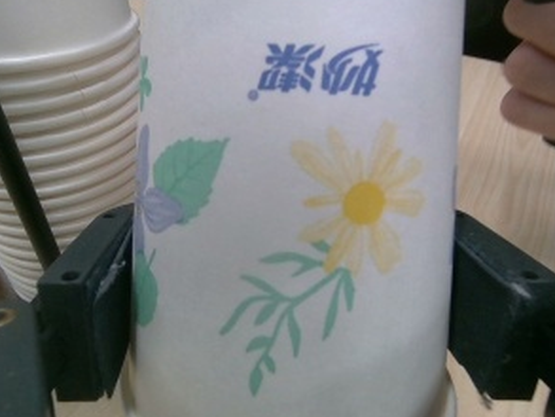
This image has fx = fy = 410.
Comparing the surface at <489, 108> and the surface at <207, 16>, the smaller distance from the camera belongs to the surface at <207, 16>.
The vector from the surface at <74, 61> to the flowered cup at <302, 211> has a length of 0.087 m.
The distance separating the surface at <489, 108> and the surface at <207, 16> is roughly 0.362 m.
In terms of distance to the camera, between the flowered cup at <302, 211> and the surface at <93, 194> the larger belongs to the surface at <93, 194>.
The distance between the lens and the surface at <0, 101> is 0.098 m.
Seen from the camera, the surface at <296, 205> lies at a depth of 0.050 m.
